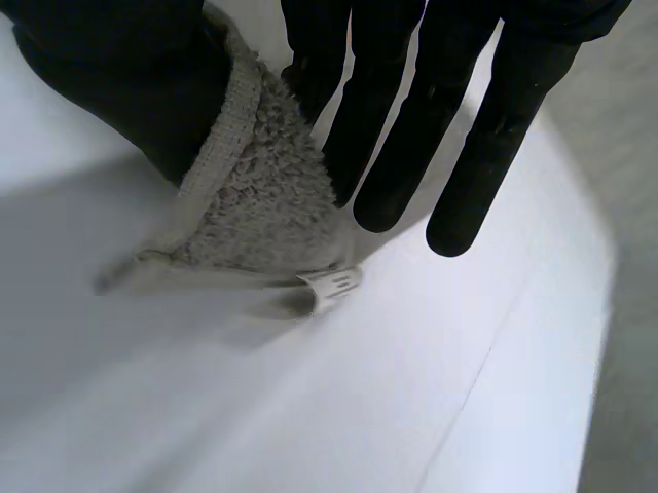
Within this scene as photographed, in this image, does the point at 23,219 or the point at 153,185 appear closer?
the point at 23,219

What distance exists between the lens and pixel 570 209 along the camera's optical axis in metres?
0.569

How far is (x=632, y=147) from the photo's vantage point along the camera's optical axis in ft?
1.740

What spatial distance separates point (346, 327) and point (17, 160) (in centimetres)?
15.5

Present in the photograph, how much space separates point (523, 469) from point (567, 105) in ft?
1.605

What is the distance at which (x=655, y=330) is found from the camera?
0.603 m

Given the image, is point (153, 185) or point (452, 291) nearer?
point (153, 185)

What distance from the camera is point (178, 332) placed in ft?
0.509

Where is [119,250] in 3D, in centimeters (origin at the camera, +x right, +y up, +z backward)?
(-7.7, -0.3, -15.1)

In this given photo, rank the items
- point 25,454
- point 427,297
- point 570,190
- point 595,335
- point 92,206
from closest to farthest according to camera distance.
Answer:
point 25,454
point 92,206
point 427,297
point 595,335
point 570,190

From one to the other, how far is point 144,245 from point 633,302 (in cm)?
70.5

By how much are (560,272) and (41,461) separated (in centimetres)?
47.2

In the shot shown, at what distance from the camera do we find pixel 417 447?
213mm

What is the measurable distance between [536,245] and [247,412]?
364mm

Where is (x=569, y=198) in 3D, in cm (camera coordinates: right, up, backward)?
(35.6, 6.5, -58.8)

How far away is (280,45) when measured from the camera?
0.250 metres

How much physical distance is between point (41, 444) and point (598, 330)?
526 millimetres

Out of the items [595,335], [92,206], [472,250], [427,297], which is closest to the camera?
[92,206]

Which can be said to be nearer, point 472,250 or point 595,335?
point 472,250

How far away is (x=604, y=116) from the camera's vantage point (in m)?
0.535

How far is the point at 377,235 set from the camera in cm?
25.2

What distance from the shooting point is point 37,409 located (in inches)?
4.88

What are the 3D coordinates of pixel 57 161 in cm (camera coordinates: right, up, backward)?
(-9.8, 3.0, -14.7)
